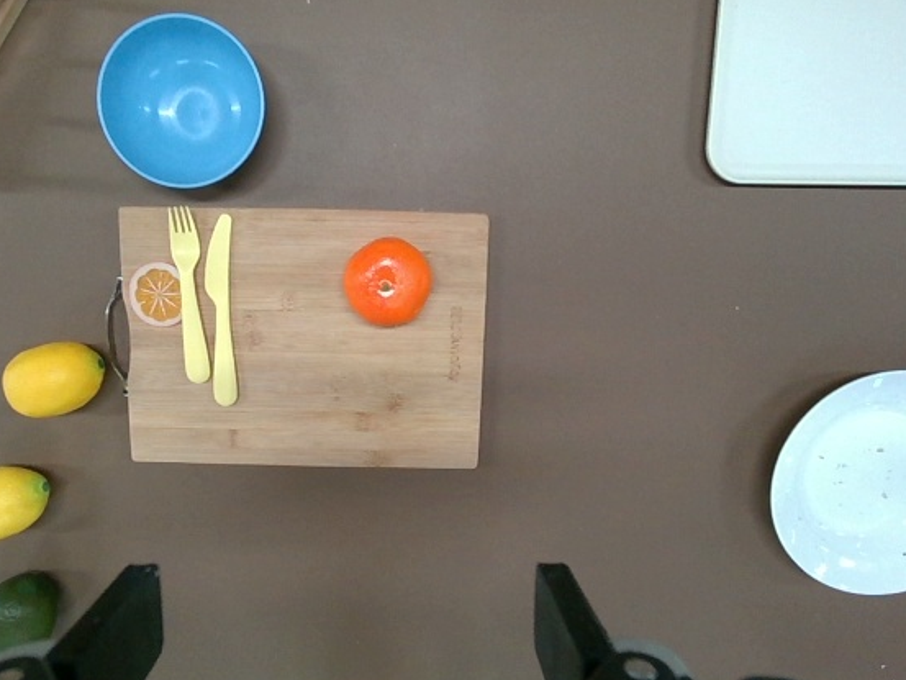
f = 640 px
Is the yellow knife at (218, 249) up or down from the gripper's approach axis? Up
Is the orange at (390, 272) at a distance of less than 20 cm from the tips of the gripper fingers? Nope
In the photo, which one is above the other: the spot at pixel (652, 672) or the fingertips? The fingertips
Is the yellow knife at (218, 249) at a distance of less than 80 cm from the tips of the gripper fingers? Yep
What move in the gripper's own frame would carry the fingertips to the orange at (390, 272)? Right 1.0 cm, then up 8.4 cm, then forward 36.2 cm
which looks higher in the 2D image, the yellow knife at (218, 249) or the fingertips The yellow knife at (218, 249)
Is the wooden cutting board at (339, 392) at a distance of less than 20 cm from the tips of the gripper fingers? Nope
